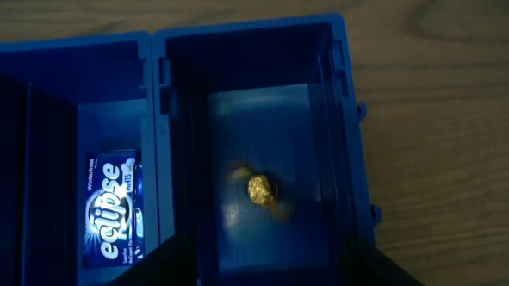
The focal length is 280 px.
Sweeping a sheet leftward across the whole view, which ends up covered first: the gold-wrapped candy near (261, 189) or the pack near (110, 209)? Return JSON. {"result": "the gold-wrapped candy"}
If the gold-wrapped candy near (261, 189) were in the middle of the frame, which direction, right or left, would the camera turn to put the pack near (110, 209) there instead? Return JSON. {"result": "left"}
